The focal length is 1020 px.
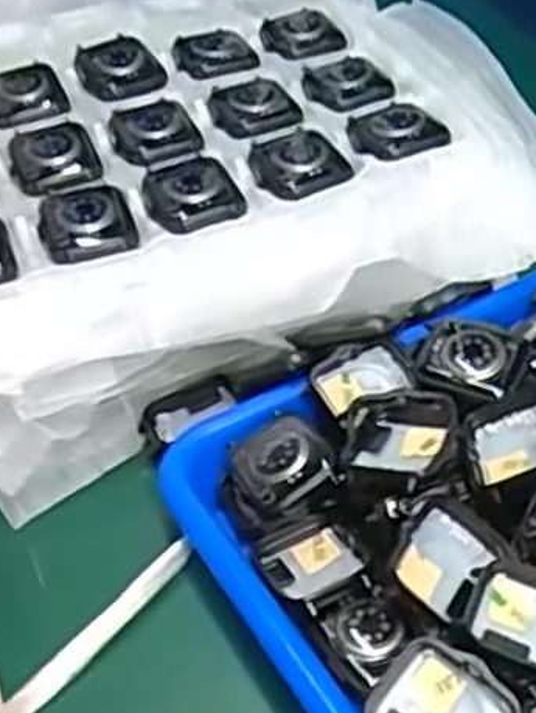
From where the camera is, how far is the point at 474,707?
32.0 cm

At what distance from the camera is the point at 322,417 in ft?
1.37

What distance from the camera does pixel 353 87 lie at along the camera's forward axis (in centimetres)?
49.8

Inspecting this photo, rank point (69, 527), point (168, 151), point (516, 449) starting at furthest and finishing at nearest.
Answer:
point (168, 151)
point (69, 527)
point (516, 449)

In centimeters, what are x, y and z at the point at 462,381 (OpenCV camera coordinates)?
(7.6, 1.0, 39.8)

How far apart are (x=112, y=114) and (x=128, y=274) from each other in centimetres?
11.6

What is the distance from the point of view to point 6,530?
41.2cm

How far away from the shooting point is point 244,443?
1.327 feet

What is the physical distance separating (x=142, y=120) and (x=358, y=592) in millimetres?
251

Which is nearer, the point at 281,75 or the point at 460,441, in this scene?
the point at 460,441

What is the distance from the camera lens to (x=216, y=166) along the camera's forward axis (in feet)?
1.51

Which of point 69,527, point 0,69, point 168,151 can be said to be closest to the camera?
point 69,527

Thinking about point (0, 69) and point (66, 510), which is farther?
point (0, 69)

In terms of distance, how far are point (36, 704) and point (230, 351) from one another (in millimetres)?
169

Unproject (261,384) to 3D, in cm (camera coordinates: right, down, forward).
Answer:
(-0.2, 1.2, 42.0)

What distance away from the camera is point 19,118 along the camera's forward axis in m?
0.50

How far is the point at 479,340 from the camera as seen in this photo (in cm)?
40.4

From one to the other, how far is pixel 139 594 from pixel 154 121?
0.23 m

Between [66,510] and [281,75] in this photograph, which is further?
[281,75]

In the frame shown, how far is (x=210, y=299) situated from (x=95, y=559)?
0.11 metres

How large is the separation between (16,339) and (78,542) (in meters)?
0.08

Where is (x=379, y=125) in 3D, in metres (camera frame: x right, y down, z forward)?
(0.050, -0.102, 0.462)

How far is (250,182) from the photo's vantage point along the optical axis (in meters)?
0.45
